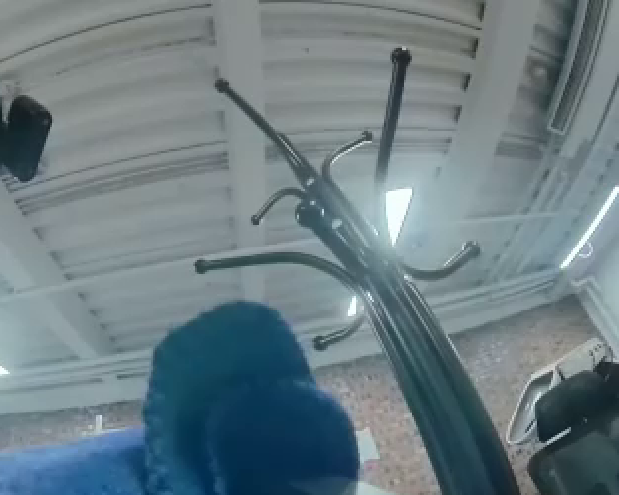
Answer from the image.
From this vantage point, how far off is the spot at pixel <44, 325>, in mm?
It's roughly 1969 millimetres from the lens.

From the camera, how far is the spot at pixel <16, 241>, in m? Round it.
It's 1.32 metres away.

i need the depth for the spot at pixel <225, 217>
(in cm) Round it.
Roughly 217 centimetres.

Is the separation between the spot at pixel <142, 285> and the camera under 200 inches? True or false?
True

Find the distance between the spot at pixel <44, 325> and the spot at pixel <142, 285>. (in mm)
Around 1077 millimetres, point to point.

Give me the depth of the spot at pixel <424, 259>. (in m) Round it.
3.13 metres, roughly.

